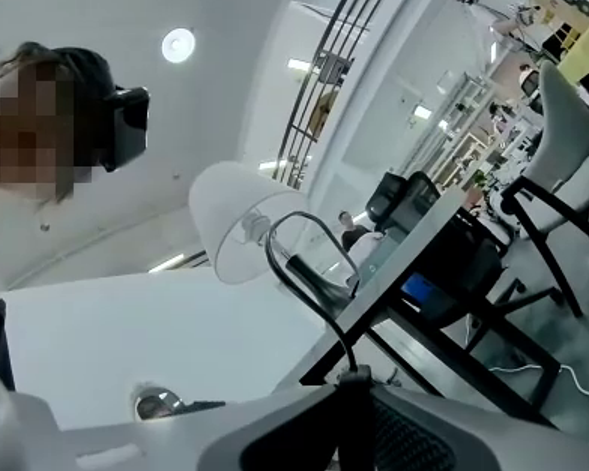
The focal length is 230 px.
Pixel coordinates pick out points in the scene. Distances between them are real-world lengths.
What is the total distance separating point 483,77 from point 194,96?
4.658 meters

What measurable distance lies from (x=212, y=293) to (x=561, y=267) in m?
2.926

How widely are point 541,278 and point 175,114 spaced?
225.18 inches

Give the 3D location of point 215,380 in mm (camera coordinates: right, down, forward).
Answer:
(-772, 1245, 1822)

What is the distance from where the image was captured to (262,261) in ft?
1.619

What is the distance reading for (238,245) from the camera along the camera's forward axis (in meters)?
0.447

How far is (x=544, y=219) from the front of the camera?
46.8 cm

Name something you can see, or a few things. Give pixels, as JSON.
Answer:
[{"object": "cord", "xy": [317, 306]}]

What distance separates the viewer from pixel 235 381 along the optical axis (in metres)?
1.845

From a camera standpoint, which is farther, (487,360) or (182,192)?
(182,192)

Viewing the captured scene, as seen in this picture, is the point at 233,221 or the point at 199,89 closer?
the point at 233,221

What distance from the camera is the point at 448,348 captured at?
0.273 metres

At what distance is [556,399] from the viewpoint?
0.284 m

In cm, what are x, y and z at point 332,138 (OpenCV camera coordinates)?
(52.3, -147.8, 338.4)

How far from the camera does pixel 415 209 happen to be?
1258 millimetres

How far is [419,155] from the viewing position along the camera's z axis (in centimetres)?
319.7

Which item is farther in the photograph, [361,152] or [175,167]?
[175,167]

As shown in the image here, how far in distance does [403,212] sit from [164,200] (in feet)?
18.714
